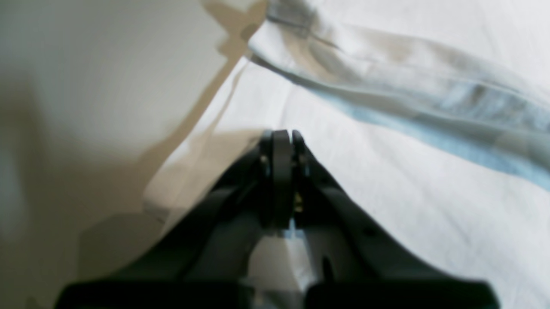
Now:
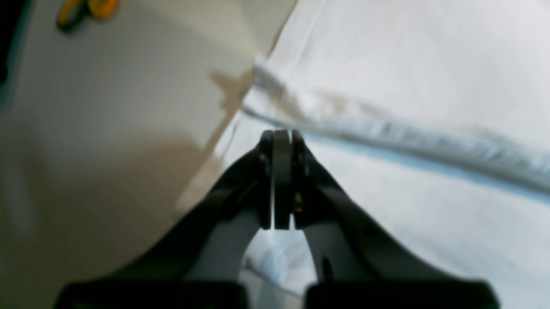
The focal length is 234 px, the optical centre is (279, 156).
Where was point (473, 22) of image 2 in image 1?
out of view
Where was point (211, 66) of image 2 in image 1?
out of view
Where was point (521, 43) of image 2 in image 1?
out of view
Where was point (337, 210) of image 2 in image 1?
on the gripper
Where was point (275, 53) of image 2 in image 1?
out of view
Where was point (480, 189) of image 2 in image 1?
out of view
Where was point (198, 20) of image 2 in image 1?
out of view
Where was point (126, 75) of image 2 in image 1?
out of view
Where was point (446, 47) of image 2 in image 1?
out of view
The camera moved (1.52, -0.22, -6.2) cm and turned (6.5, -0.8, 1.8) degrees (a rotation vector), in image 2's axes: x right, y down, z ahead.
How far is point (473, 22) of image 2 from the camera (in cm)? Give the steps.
Match in image 1: out of view, so can't triangulate
Depth ≈ 21.9 cm
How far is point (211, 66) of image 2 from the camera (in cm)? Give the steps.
Match in image 1: out of view, so can't triangulate
Depth ≈ 22.5 cm
